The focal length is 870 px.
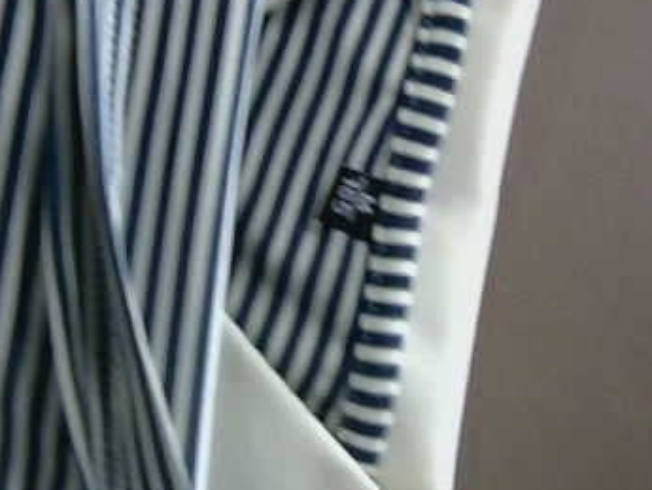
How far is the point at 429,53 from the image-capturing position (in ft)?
0.645

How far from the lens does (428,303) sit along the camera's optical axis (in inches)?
7.97

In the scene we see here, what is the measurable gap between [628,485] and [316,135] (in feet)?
0.403

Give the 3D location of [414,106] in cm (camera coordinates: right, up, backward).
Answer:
(2.0, 3.1, -19.7)

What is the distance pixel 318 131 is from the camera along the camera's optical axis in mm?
198

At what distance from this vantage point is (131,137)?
0.600ft

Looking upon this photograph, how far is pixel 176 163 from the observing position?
0.183 m

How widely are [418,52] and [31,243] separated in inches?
3.72

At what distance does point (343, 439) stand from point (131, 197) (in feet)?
0.236

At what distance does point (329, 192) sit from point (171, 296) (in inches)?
1.65

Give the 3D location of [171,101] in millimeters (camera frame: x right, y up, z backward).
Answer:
(-33, 30, -182)

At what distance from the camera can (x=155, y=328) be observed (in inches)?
7.29

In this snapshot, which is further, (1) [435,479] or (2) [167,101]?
(1) [435,479]

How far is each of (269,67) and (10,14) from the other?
56mm

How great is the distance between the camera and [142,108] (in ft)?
0.598

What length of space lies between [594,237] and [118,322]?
12.1cm

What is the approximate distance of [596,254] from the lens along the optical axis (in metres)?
0.225

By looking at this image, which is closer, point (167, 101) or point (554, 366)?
point (167, 101)

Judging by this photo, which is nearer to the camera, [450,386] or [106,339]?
[106,339]

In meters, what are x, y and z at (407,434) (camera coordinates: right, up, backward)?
(0.018, -0.043, -0.201)

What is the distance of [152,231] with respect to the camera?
184 mm
